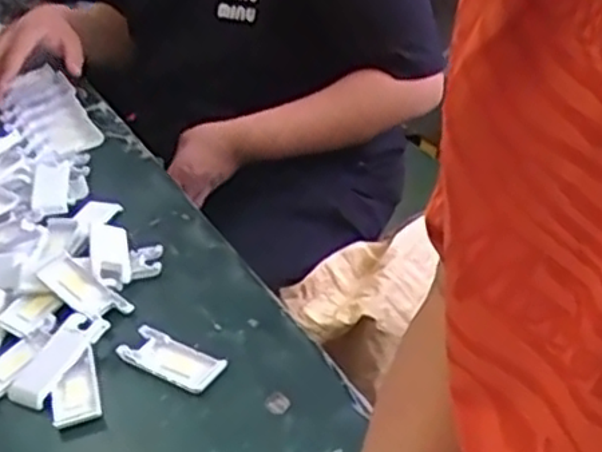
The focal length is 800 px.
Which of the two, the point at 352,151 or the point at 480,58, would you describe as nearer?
the point at 480,58

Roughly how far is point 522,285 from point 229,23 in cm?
100.6

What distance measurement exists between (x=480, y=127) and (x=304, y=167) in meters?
0.975

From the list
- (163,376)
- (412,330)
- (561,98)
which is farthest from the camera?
(163,376)

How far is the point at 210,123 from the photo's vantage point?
1.171 meters

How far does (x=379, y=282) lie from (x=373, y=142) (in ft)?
0.942

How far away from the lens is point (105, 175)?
1043 mm

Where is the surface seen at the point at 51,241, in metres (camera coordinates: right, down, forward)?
(-0.268, 0.020, 0.906)

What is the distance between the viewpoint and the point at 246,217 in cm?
119.1

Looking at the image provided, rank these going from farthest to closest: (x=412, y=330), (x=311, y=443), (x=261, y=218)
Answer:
1. (x=261, y=218)
2. (x=311, y=443)
3. (x=412, y=330)

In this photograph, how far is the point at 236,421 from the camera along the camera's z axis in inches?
26.85

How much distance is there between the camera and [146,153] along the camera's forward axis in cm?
110.5

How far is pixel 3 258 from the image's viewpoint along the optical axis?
0.879 m

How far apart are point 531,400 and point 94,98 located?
1063 millimetres

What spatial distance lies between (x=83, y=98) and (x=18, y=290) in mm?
475

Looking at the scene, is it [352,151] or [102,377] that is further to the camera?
[352,151]

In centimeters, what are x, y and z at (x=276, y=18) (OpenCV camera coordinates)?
(-3.2, -30.3, 123.5)

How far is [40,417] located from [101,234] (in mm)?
246

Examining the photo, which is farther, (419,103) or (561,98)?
(419,103)

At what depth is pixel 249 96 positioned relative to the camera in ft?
4.013

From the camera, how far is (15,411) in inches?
28.84

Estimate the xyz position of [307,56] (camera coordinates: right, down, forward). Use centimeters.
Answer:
(1.3, -25.8, 127.7)

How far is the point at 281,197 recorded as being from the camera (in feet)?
3.969
